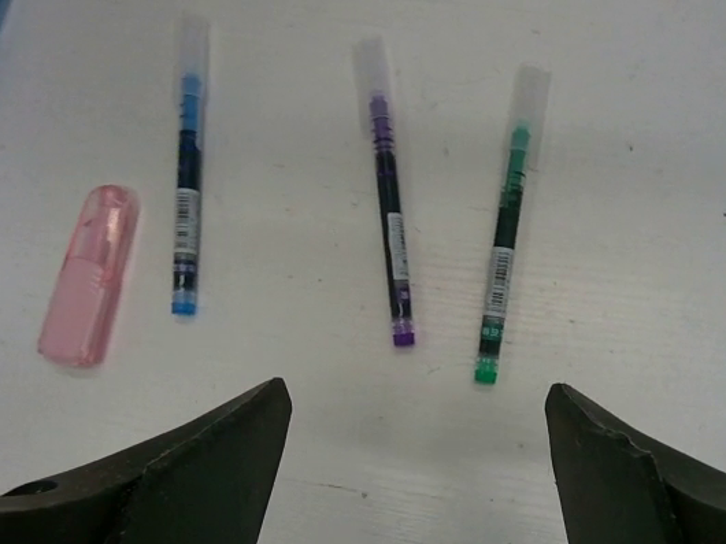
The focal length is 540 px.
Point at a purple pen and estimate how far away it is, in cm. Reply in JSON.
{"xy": [388, 206], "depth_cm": 23.6}
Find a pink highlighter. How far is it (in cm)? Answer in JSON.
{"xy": [88, 276], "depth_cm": 24.3}
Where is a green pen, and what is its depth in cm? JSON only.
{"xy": [506, 235], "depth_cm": 23.2}
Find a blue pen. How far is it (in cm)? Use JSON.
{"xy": [188, 192], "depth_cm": 24.5}
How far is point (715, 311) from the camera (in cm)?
23.0
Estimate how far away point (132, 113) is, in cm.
25.7
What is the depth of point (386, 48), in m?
0.248
